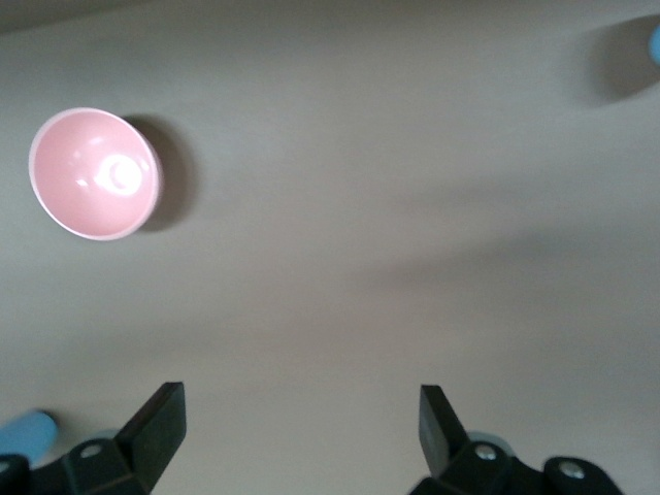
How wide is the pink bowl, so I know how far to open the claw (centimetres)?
14.1

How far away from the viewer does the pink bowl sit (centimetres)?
45.2

